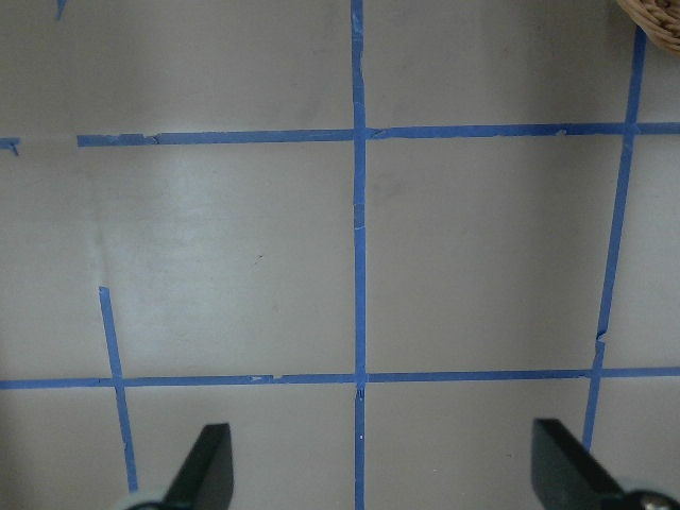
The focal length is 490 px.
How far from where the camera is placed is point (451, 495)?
0.54 meters

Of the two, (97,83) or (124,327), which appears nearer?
(97,83)

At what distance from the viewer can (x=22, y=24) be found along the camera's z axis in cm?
40.8

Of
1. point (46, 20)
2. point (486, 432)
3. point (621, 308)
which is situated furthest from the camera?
point (486, 432)

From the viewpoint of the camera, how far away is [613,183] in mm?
444

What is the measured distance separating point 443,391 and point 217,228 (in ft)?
0.91

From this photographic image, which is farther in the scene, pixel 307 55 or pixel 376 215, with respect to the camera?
pixel 376 215

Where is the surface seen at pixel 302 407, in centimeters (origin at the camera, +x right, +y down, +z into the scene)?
(-4.1, 15.7, 50.8)

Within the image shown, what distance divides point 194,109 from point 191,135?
0.072 feet

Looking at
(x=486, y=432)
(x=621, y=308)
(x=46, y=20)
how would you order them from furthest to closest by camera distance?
1. (x=486, y=432)
2. (x=621, y=308)
3. (x=46, y=20)

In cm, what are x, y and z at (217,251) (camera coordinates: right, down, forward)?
(-11.7, -0.4, 46.2)

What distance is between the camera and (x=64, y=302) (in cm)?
47.6

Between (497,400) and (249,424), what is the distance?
0.26 m

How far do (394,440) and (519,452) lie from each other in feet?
0.43

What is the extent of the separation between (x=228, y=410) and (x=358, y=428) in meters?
0.14

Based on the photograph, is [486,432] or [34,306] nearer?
[34,306]

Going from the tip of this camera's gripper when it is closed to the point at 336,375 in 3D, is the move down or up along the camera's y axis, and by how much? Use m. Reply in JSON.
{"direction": "down", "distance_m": 0.064}

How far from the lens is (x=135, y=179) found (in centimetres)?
44.3

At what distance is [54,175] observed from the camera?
0.44m

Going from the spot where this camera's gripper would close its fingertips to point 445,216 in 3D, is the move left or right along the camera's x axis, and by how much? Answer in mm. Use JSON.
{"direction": "right", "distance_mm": 83}

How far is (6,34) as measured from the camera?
0.41m

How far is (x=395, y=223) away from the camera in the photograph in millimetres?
454

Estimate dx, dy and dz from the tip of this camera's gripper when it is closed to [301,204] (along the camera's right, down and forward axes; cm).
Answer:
(-4.9, -10.4, 28.9)

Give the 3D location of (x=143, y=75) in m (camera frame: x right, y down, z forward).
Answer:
(-0.168, -0.152, 0.419)

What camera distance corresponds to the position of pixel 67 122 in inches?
16.93

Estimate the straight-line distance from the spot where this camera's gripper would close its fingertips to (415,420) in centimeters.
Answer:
37.5

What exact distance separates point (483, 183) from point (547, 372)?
206 mm
